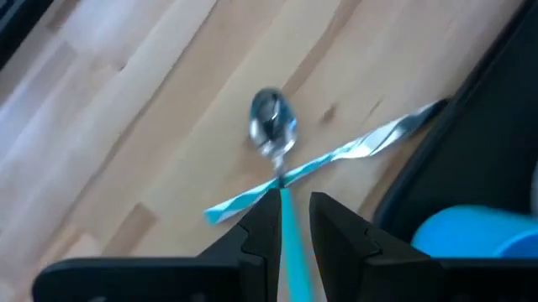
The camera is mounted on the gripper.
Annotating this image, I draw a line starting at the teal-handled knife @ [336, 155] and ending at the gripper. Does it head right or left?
Left.
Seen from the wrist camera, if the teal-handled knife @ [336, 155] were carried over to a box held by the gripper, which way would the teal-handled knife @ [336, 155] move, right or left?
Left.
